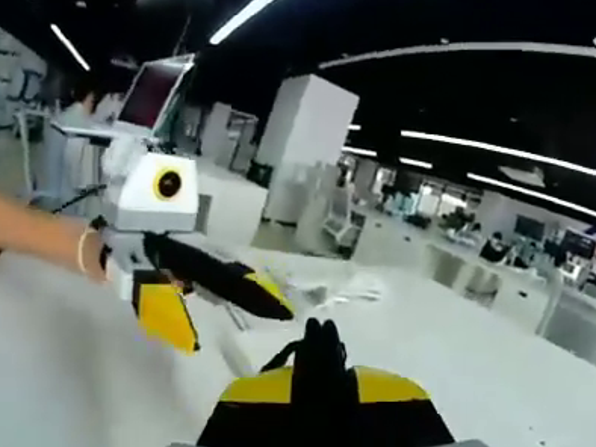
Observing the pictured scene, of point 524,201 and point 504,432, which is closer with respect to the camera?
point 504,432

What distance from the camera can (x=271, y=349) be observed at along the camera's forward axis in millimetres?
308

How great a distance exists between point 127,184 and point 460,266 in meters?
3.171

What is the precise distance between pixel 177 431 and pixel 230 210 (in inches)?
80.16

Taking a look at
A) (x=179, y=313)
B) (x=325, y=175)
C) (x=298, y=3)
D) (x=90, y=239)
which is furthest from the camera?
(x=325, y=175)

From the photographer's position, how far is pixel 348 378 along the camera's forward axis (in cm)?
9.9

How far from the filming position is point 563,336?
0.993 meters

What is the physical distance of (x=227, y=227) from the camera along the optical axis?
2.206 metres

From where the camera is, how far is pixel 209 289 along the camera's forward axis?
0.232 meters

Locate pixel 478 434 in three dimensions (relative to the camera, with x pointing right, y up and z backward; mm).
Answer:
(200, -242, -262)

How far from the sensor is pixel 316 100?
4762 mm

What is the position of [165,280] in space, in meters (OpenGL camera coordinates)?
(-0.084, -0.035, -0.188)

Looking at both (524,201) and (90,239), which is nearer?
(90,239)

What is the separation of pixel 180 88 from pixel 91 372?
757mm

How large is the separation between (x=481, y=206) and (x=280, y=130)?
11.770ft

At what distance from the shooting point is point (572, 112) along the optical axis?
2366 millimetres

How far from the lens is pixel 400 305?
2.178 ft
